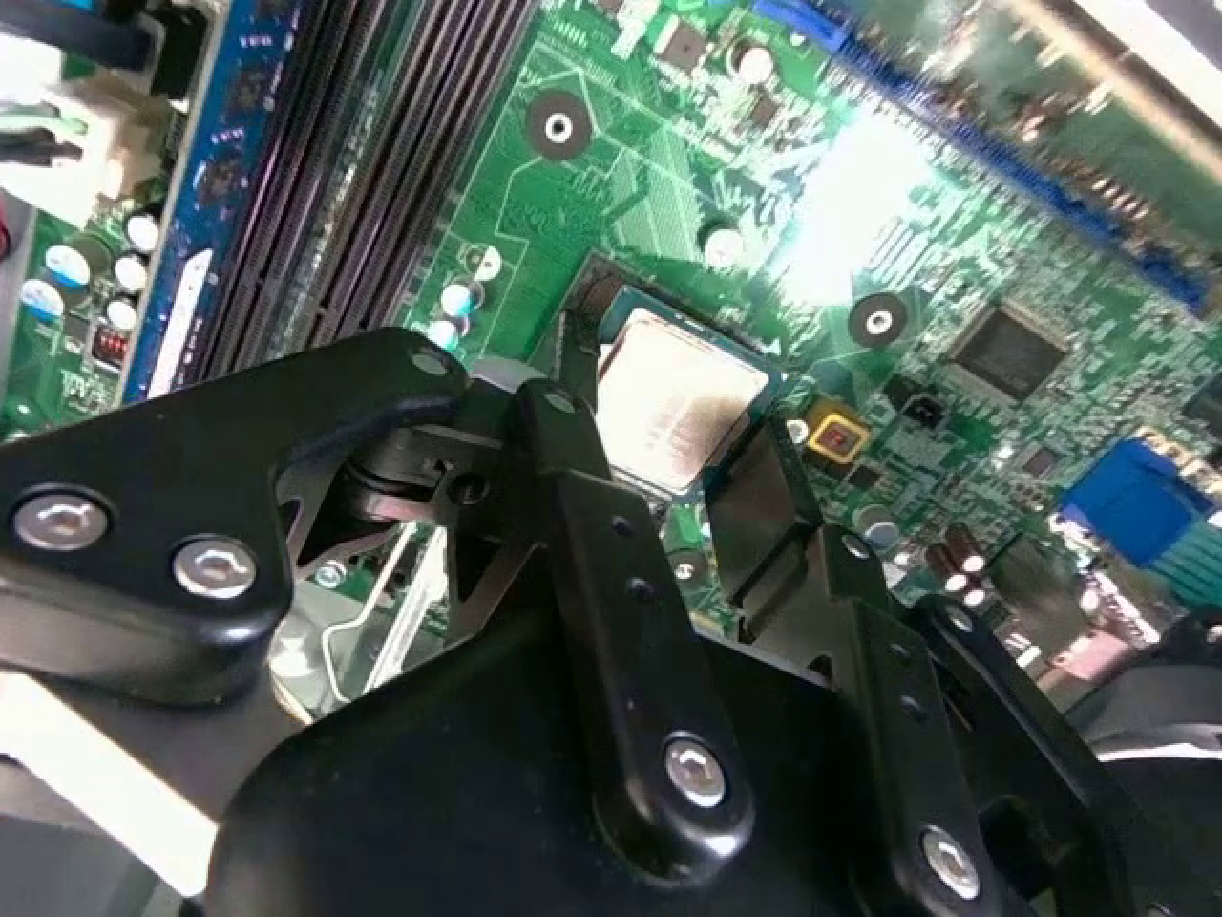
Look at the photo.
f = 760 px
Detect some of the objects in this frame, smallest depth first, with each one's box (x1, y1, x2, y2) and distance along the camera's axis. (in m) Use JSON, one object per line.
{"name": "green motherboard", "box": [401, 0, 1222, 565], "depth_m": 0.141}
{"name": "green motherboard", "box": [0, 199, 141, 437], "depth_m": 0.162}

